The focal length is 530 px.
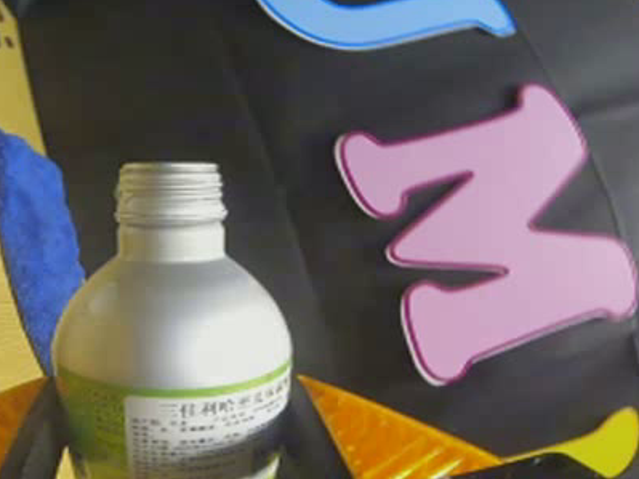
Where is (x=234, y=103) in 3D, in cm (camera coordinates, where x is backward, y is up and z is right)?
(-51.9, 16.5, -8.7)

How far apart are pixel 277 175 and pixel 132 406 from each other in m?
0.430

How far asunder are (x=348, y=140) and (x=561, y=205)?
0.811 ft

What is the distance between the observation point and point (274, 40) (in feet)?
1.686

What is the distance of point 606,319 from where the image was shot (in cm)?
51.2

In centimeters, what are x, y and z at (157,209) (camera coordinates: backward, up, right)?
(-11.3, 0.8, -3.7)

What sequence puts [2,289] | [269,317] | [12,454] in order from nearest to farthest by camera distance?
[12,454] → [269,317] → [2,289]

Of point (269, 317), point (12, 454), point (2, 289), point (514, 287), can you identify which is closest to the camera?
point (12, 454)

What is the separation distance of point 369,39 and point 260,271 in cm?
30.3

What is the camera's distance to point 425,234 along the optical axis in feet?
1.672

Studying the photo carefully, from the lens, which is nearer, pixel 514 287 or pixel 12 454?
pixel 12 454

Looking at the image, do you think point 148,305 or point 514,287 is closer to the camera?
point 148,305

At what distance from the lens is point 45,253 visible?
363mm

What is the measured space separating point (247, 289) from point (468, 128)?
1.467ft

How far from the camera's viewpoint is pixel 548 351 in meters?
0.509

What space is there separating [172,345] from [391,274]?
419 millimetres

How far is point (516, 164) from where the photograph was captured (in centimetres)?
50.9

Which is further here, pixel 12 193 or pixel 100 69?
pixel 100 69

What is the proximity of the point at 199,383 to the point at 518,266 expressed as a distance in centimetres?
46.5

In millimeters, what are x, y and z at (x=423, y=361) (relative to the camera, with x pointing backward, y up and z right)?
(-510, -141, 113)

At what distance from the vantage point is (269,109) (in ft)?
1.697

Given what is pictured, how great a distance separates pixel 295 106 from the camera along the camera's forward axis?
1.692 feet

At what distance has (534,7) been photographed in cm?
51.2
